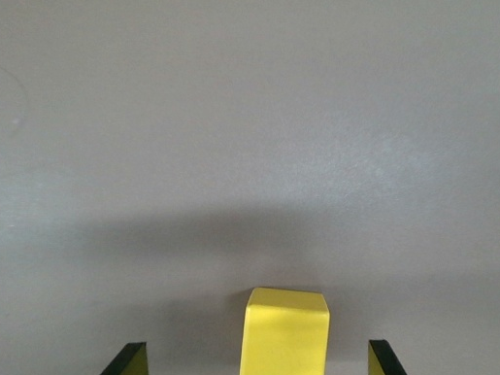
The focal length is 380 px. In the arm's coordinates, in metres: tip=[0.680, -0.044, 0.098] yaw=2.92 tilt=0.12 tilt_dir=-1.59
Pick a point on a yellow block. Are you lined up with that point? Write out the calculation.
Yellow block: at (285, 323)
Going straight down, the gripper lands at: (266, 312)
Gap right in the picture ~ 0.012 m
Gap up in the picture ~ -0.008 m
Picture right, in the arm's axes = (cos(yaw), sin(yaw)) = (cos(2.92), sin(2.92)) = (-0.976, 0.220)
Picture up, in the arm's axes = (-sin(yaw), cos(yaw)) = (-0.220, -0.976)
Move = gap right * picture right + gap up * picture up = 0.012 * (-0.976, 0.220) + (-0.008) * (-0.220, -0.976) = (-0.010, 0.010) m
Target = tip + move = (0.680, -0.044) + (-0.010, 0.010) = (0.670, -0.034) m
Distance to move = sqrt((-0.010)**2 + 0.010**2) = 0.014 m
Lined up (within 0.02 m)? 0.014 < 0.02, so yes
